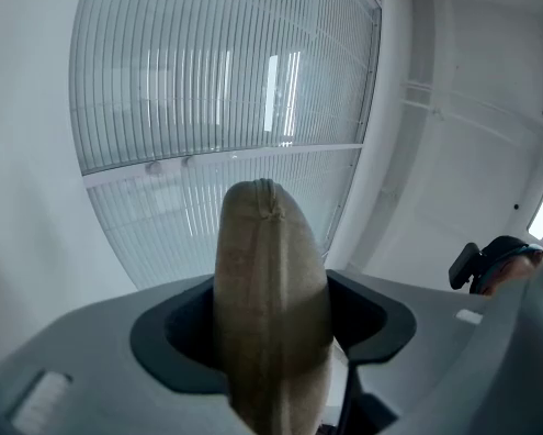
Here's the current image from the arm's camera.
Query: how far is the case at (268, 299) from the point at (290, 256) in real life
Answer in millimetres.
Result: roughly 24 mm
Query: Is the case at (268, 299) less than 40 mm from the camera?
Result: nope
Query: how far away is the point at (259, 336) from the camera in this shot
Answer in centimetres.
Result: The depth is 7.2 cm.
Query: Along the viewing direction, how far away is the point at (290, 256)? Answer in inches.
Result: Around 3.4 in.
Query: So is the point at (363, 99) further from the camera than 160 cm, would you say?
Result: nope
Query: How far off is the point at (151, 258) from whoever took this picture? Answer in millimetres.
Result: Depth: 538 mm.
